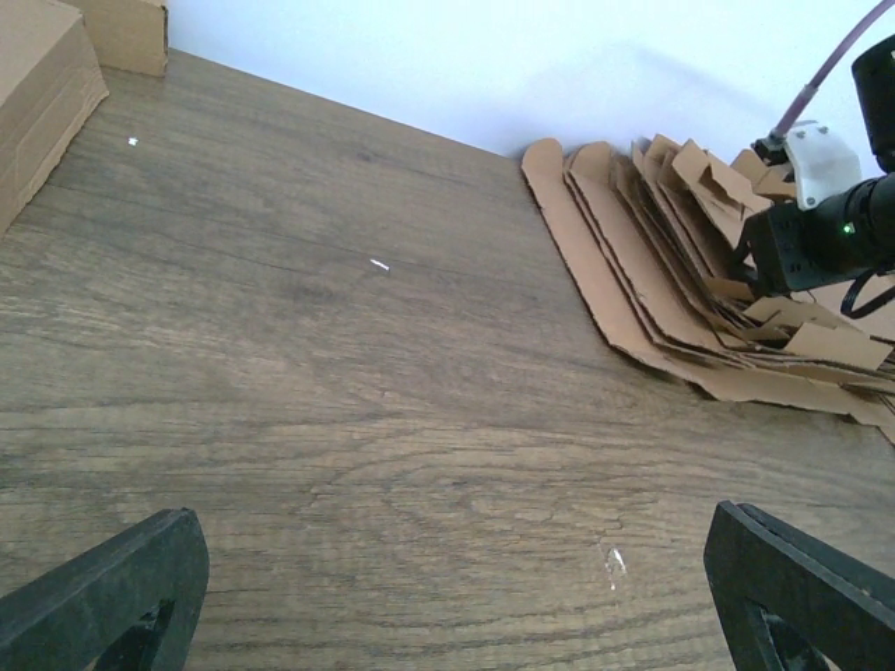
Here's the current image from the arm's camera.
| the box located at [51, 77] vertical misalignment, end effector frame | 7.8 cm up. |
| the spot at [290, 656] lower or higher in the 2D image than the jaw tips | Lower. |
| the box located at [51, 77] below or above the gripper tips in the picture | Above. |
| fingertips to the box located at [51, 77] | 36.2 cm. |
